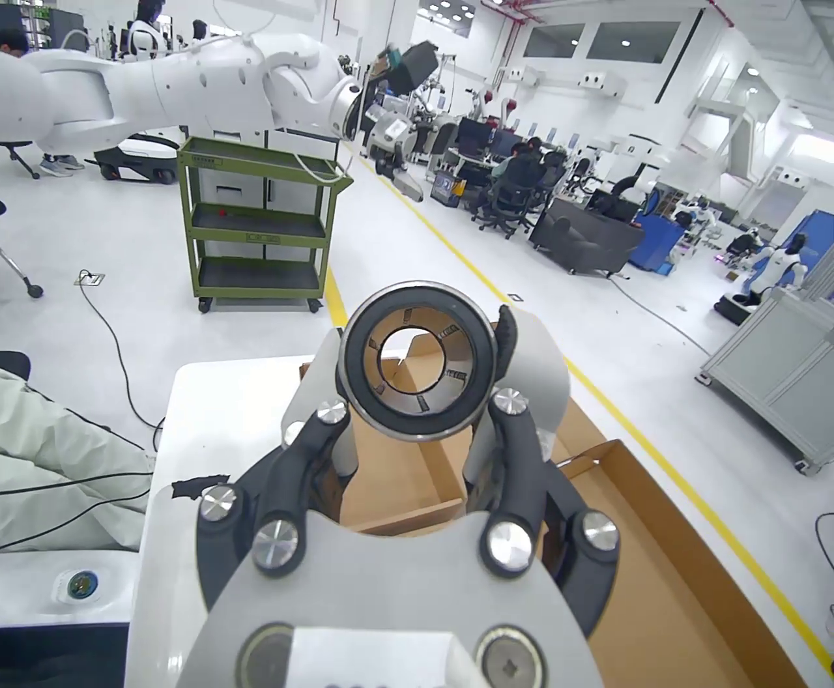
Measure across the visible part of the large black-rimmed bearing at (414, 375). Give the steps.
True size: about 5.3 cm
Edge pixels: (403, 439), (432, 283)
Apparent size = sqrt((432 - 403)^2 + (439 - 283)^2) = 159 px
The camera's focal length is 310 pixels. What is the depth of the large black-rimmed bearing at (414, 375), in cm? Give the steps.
Depth = focal length * true size / apparent size = 310 * 5.3 / 159 = 10.3 cm
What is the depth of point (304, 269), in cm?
184.5
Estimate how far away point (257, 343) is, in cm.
150.5
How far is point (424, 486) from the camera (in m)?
0.53
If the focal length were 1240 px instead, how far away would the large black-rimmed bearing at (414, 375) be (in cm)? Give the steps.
Depth = focal length * true size / apparent size = 1240 * 5.3 / 159 = 41.3 cm
